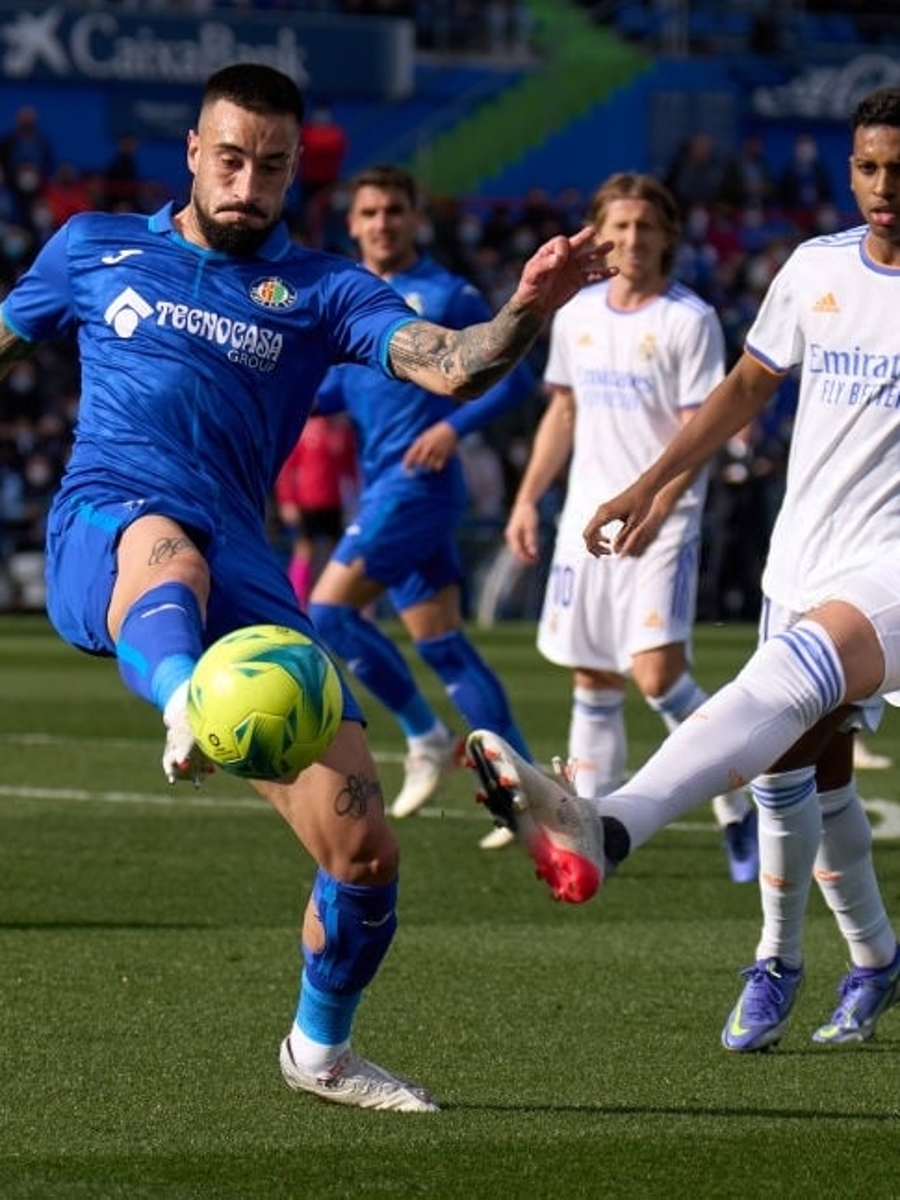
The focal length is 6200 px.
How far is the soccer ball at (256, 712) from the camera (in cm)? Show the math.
Opposite edges: (187, 703), (344, 703)
True size ≈ 28.9 cm
Size in the image = 344 − 187 = 157 px
Distance = focal length × true size / size in the image = 6200 × 28.9 / 157 = 1141.3 cm
